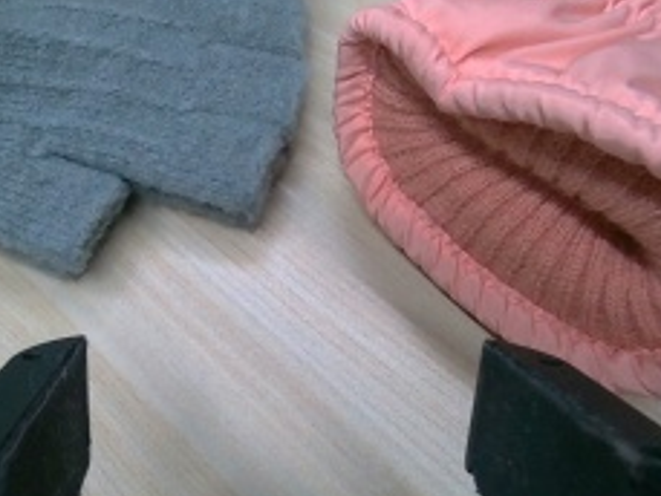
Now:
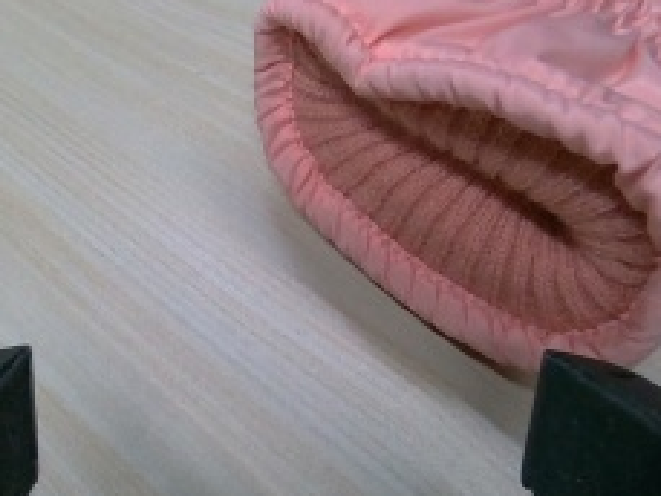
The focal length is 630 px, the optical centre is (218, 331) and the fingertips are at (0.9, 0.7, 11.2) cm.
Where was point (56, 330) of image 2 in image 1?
[132, 322]
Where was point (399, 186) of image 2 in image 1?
[474, 199]
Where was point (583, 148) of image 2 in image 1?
out of view
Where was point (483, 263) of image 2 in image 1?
[555, 279]
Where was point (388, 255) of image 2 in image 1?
[458, 265]
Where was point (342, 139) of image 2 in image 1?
[419, 151]
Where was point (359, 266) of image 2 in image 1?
[428, 275]
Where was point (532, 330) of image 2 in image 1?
[600, 346]
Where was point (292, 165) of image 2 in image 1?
[367, 173]
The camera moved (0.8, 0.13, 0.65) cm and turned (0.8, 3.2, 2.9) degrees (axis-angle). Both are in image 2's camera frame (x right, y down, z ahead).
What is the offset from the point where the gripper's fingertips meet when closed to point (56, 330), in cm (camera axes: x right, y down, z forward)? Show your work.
Same point in image 1: (132, 322)
Lens distortion: small
Without the rotation = (132, 322) rotated by (-0.8, -3.2, -2.9) degrees = (96, 336)
Shift in x = 96 − 56 = 40 px
Pixels from centre = 96 − 218 = -122 px
Depth = (focal length × move right − pixels from centre × move ahead) / shift = (630 × 0.8 − (-122) × 0.65) / 40 = (504 − (-79.3)) / 40 = 583.3 / 40 = 14.6 cm
Right of the camera = (x − centre x) × depth / focal length = (56 − 218) × 14.6 / 630 = -3.8 cm
Down from the camera = (y − centre y) × depth / focal length = (330 − 331) × 14.6 / 630 = 0.0 cm
From the fingertips = (right, down, depth) − fingertips = (-3.8, 0.0, 14.6) − (0.9, 0.7, 11.2) = (-4.7, -0.7, 3.4) cm
Between the fingers? no
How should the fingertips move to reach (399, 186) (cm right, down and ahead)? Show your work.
Same point in image 1: (474, 199)
Lens distortion: small
Without the rotation = (474, 199) rotated by (-0.8, -3.2, -2.9) degrees = (427, 199)
Shift in x = 427 − 399 = 28 px
Pixels from centre = 427 − 218 = 209 px
Depth = (focal length × move right − pixels from centre × move ahead) / shift = (630 × 0.8 − 209 × 0.65) / 28 = (504 − 135.85) / 28 = 368.15 / 28 = 13.1 cm
Right of the camera = (x − centre x) × depth / focal length = (399 − 218) × 13.1 / 630 = 3.8 cm
Down from the camera = (y − centre y) × depth / focal length = (186 − 331) × 13.1 / 630 = -3.0 cm
From the fingertips = (right, down, depth) − fingertips = (3.8, -3.0, 13.1) − (0.9, 0.7, 11.2) = (2.9, -3.7, 1.9) cm
Between the fingers? no
